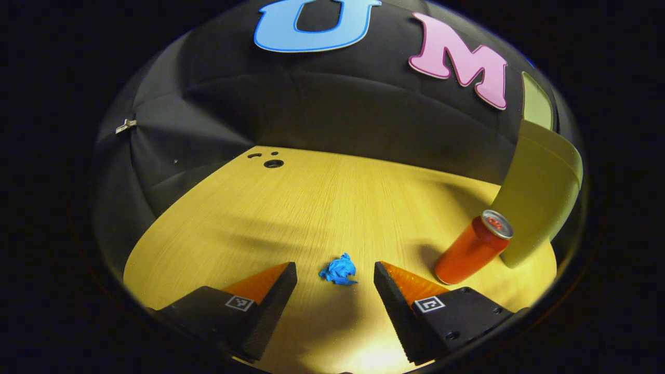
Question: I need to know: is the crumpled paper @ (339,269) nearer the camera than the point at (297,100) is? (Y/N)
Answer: Y

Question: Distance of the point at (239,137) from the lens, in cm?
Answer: 47.3 cm

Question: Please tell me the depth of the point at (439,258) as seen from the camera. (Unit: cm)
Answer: 18.9 cm

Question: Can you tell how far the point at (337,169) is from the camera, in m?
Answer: 0.418 m

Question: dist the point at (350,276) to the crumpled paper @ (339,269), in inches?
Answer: 0.8 in

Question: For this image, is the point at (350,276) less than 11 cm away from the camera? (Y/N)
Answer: N

